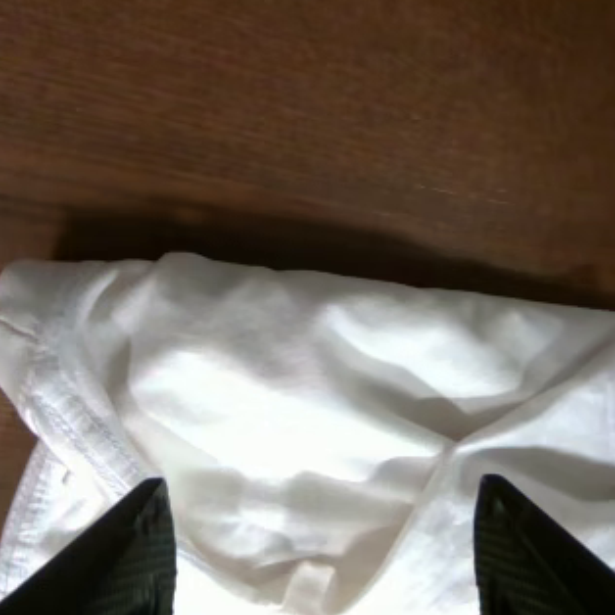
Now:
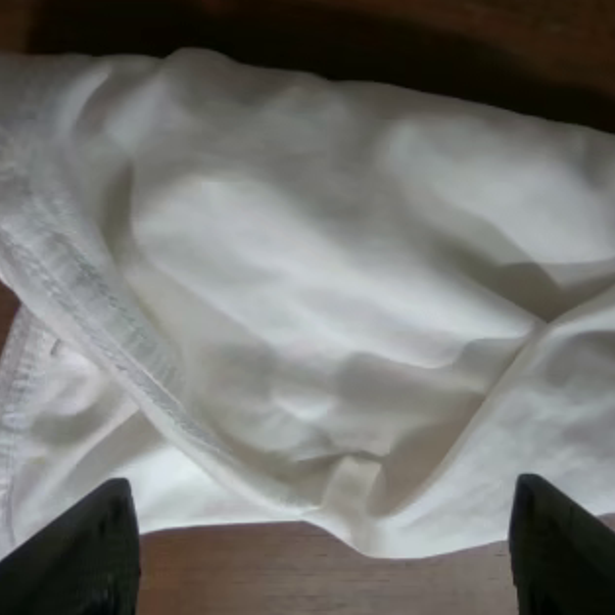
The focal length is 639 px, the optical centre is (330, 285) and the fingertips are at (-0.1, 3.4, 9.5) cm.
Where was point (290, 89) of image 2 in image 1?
[246, 280]
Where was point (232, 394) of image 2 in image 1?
[205, 510]
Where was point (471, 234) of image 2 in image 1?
[392, 377]
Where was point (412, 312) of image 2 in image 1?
[347, 440]
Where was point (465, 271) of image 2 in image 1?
[387, 406]
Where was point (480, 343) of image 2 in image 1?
[402, 461]
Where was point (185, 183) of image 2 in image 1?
[168, 354]
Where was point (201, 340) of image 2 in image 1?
[181, 469]
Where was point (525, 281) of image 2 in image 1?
[438, 411]
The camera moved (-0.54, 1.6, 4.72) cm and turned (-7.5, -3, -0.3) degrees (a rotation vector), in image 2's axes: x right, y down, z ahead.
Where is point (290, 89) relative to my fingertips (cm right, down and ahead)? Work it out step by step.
Same point in image 1: (246, 280)
Lens distortion: small
With the camera's turn undone = (246, 280) rotated by (7.5, 3, 0.3) degrees = (279, 196)
Shift in y = 196 − 89 = 107 px
Pixels from centre = 196 − 285 = -89 px
Depth = (focal length × move down − pixels from centre × move ahead) ÷ shift = (639 × 1.6 − (-89) × 4.72) ÷ 107 = (1022.4 − (-420.08)) ÷ 107 = 1442.48 ÷ 107 = 13.5 cm
Right of the camera = (x − centre x) × depth ÷ focal length = (290 − 330) × 13.5 ÷ 639 = -0.8 cm
Down from the camera = (y − centre y) × depth ÷ focal length = (89 − 285) × 13.5 ÷ 639 = -4.1 cm
Offset = (right, down, depth) − fingertips = (-0.8, -4.1, 13.5) − (-0.1, 3.4, 9.5) = (-0.7, -7.5, 4.0) cm
Would the fingertips close on that exact spot? no
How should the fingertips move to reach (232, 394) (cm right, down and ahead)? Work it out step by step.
Same point in image 1: (205, 510)
Lens distortion: small
With the camera's turn undone = (205, 510) rotated by (7.5, 3, 0.3) degrees = (242, 418)
Shift in y = 418 − 394 = 24 px
Pixels from centre = 418 − 285 = 133 px
Depth = (focal length × move down − pixels from centre × move ahead) ÷ shift = (639 × 1.6 − 133 × 4.72) ÷ 24 = (1022.4 − 627.76) ÷ 24 = 394.64 ÷ 24 = 16.4 cm
Right of the camera = (x − centre x) × depth ÷ focal length = (232 − 330) × 16.4 ÷ 639 = -2.5 cm
Down from the camera = (y − centre y) × depth ÷ focal length = (394 − 285) × 16.4 ÷ 639 = 2.8 cm
Offset = (right, down, depth) − fingertips = (-2.5, 2.8, 16.4) − (-0.1, 3.4, 9.5) = (-2.4, -0.6, 6.9) cm
Would the fingertips close on that exact spot? no
